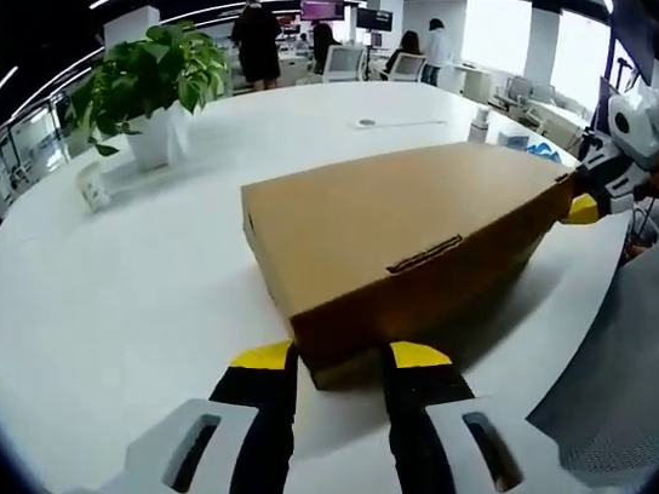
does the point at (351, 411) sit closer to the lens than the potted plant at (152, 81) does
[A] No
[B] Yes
B
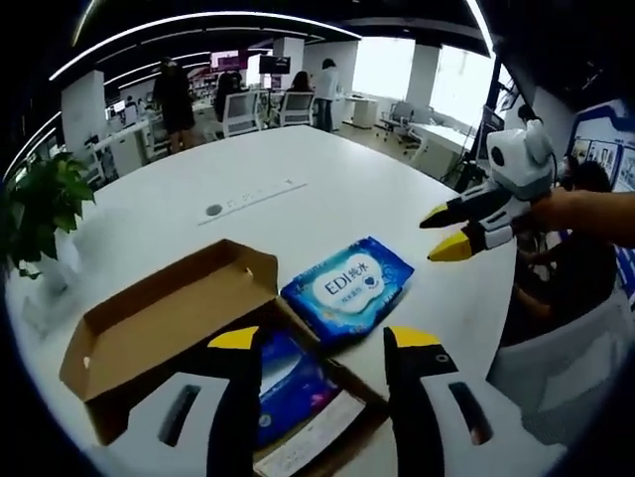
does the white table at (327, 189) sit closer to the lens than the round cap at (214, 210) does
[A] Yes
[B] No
B
